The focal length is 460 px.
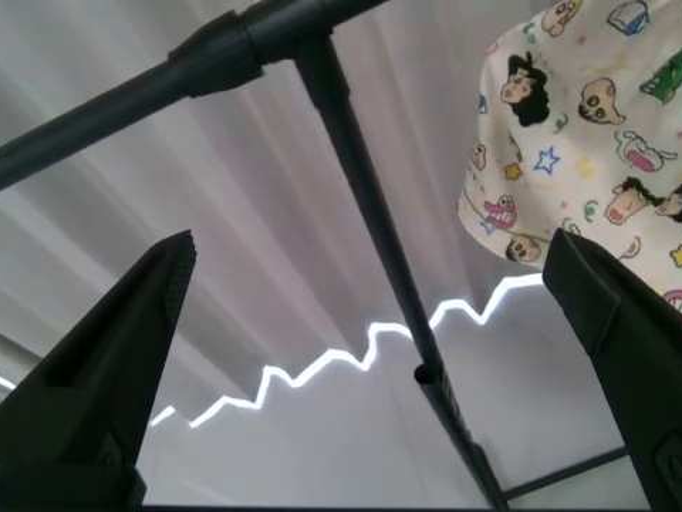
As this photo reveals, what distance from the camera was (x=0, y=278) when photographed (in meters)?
0.914

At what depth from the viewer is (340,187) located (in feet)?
3.169

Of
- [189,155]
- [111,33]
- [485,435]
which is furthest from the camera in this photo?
[485,435]

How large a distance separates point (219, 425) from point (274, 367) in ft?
0.728

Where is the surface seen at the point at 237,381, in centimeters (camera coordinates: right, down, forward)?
(-28.9, 35.3, 128.3)

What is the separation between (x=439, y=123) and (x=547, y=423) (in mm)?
711

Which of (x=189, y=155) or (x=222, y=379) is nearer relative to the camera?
(x=189, y=155)

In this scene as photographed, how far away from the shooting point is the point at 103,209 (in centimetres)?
87.7

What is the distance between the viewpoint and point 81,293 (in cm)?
99.0

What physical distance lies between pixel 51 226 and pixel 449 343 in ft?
3.164

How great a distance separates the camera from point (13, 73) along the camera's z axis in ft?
2.265

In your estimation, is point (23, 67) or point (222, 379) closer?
point (23, 67)

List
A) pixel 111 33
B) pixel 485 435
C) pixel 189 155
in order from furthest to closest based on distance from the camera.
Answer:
pixel 485 435, pixel 189 155, pixel 111 33

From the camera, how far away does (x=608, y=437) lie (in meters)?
0.994

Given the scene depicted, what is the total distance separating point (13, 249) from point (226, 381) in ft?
2.046

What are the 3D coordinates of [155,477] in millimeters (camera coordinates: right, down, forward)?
(-512, 611, 1252)

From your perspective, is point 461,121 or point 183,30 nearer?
point 183,30

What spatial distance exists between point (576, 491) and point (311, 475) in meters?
0.587

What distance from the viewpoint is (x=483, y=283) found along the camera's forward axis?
125.4cm

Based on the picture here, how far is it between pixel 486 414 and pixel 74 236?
0.983 meters

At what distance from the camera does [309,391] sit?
1.268m

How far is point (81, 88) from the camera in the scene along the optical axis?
722 millimetres

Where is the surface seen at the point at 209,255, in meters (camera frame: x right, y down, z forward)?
(-0.289, -0.001, 1.009)
